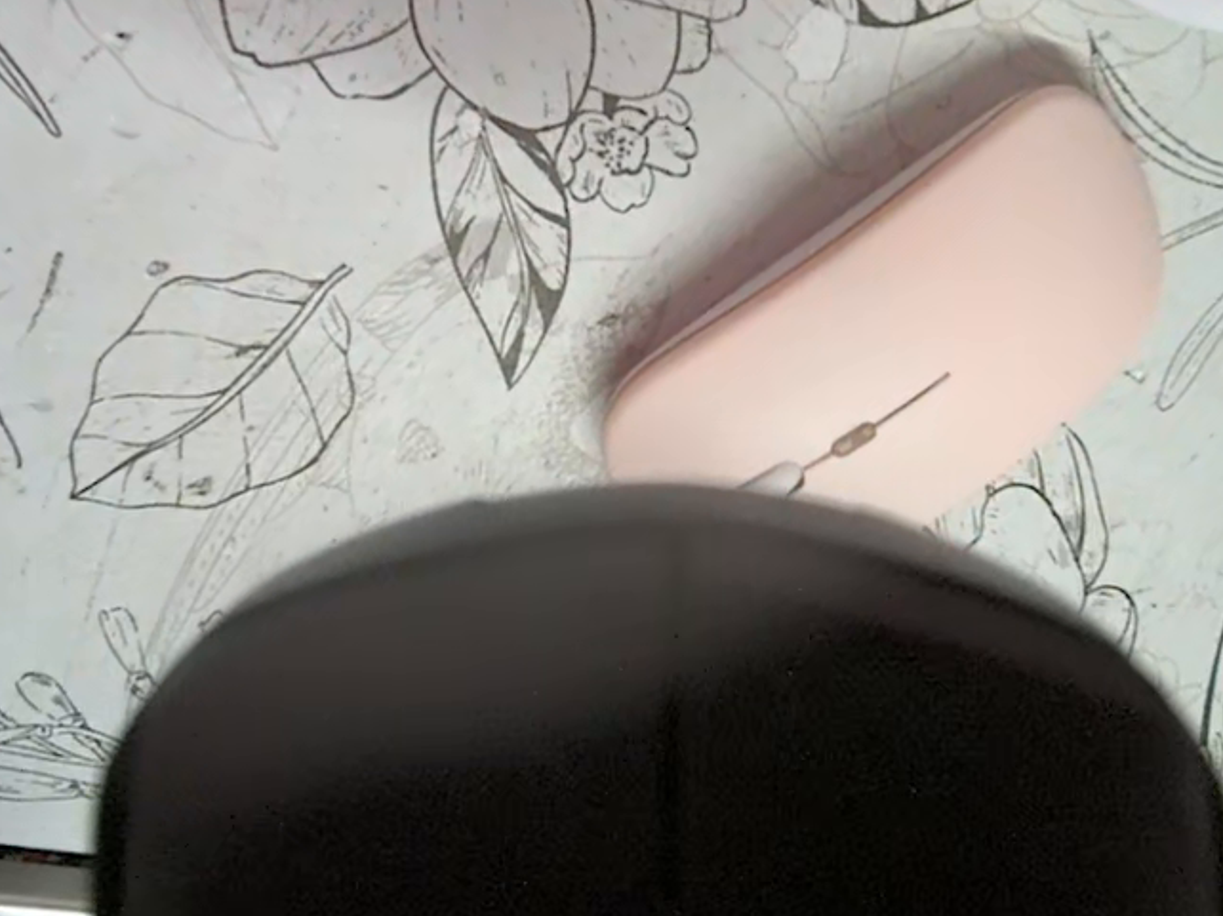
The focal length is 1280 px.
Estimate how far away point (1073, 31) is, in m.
0.236
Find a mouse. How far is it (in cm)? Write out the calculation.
Pixel: (959, 313)
Edge pixels: (816, 235), (994, 479)
Size in the image = sqrt((994 - 816)**2 + (479 - 235)**2) = 302 px
True size ~ 5.6 cm
Depth = focal length * true size / size in the image = 1280 * 5.6 / 302 = 23.7 cm
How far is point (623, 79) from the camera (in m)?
0.220
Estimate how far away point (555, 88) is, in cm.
21.7
